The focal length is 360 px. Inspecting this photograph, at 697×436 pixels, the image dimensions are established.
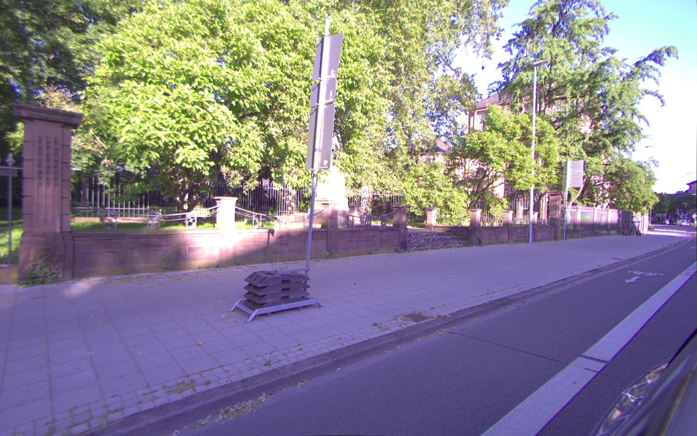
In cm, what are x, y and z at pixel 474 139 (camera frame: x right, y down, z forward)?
(671, -368, 1851)

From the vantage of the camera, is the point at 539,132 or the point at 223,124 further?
the point at 539,132

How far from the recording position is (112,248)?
654 cm

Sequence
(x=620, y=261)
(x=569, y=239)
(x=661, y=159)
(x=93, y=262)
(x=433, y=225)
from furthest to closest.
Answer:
(x=661, y=159) → (x=569, y=239) → (x=433, y=225) → (x=620, y=261) → (x=93, y=262)

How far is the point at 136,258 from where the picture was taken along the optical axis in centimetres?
678

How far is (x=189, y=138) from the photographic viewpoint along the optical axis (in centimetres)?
598

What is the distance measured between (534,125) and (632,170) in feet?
65.3

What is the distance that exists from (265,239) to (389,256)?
3763 millimetres

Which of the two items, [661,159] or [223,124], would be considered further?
[661,159]

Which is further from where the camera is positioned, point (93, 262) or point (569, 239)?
point (569, 239)

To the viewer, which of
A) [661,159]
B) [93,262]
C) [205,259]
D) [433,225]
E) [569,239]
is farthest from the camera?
[661,159]

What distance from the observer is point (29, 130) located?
5.68 meters

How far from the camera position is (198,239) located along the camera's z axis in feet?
24.7

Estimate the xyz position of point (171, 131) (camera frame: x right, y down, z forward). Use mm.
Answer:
(-2785, -1279, 5825)

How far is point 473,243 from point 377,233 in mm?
5646

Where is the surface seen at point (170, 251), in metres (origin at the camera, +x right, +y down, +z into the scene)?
(-3.45, 0.72, 7.15)

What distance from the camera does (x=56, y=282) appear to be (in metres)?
5.83

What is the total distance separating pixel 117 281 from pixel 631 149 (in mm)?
38876

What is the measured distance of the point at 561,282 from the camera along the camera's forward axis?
308 inches

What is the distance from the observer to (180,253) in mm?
7298

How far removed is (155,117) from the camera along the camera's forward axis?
5671 mm

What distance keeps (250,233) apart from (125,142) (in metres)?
3.24

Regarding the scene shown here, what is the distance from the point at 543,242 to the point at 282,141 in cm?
1471
